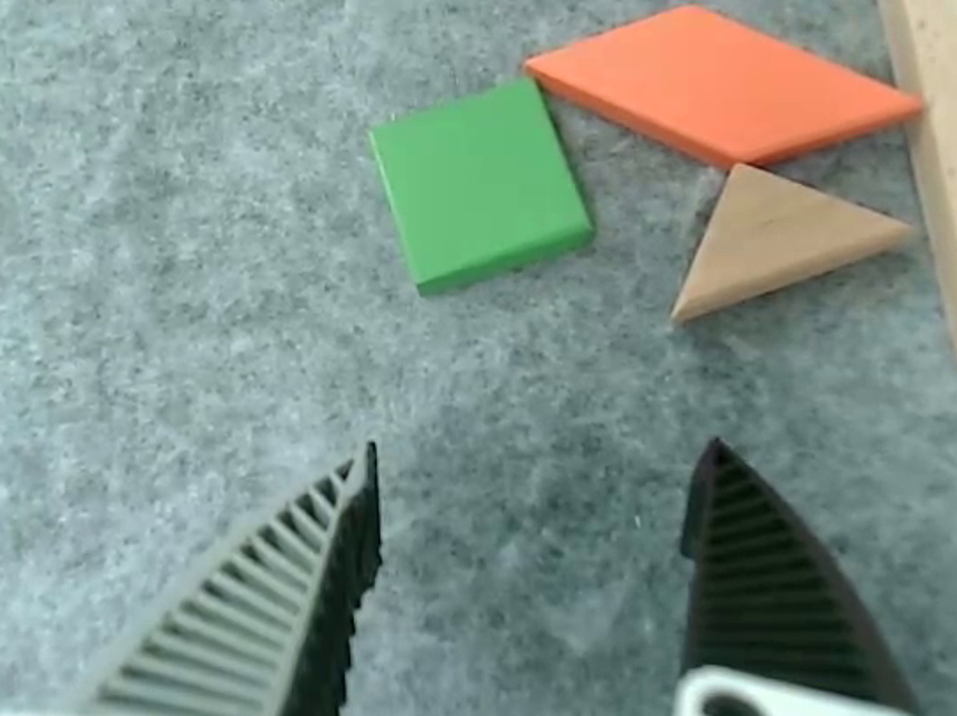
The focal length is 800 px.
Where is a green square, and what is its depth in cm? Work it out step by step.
Position in the image: (482, 182)
Endpoints: (393, 213), (566, 157)
Size in pixels = sqrt((566 - 393)^2 + (213 - 157)^2) = 182 px
True size: about 3.2 cm
Distance from the camera = focal length * true size / size in pixels = 800 * 3.2 / 182 = 14.1 cm
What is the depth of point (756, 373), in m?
0.138
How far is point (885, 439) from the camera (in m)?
0.134
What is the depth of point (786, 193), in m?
0.139
